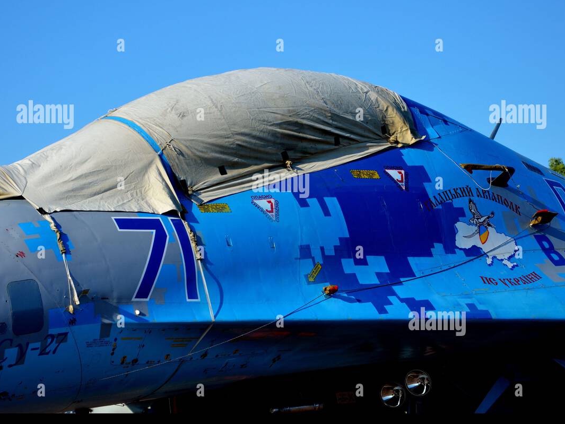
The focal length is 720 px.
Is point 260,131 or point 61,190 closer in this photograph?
point 61,190

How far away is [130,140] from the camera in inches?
374

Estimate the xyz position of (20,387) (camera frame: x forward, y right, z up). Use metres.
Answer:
(7.65, -2.77, -1.85)

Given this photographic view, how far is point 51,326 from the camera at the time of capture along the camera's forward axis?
776 cm

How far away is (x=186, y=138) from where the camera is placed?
968 cm

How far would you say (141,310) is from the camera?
8306mm

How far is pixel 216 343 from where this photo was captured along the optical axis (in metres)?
8.86

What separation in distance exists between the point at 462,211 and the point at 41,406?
6971 millimetres

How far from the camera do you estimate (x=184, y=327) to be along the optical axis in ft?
27.8

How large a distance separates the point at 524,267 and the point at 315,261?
3918mm

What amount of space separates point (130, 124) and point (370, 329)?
4.27 metres

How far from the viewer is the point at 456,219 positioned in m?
11.5

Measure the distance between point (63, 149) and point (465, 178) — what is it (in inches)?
253

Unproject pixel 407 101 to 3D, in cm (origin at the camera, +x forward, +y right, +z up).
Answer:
(1236, 214, 189)

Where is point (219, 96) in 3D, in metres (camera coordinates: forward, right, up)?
(10.30, -0.89, 1.65)

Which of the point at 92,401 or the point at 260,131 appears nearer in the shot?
the point at 92,401

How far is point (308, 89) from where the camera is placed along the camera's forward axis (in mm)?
11001

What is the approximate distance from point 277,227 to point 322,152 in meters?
1.72

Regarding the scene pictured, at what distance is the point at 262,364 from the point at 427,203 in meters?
3.74

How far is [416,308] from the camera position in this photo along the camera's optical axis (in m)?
10.1

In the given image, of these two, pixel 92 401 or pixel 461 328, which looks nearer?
pixel 92 401
